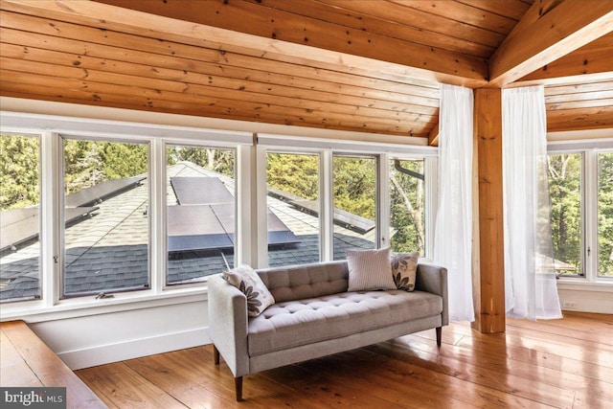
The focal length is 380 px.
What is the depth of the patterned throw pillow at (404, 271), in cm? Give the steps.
Endpoints: (405, 252), (405, 291)
True size ≈ 36.0 cm
Size in the image = 291 − 252 = 39 px
Depth = focal length × true size / size in the image = 380 × 36.0 / 39 = 350.8 cm
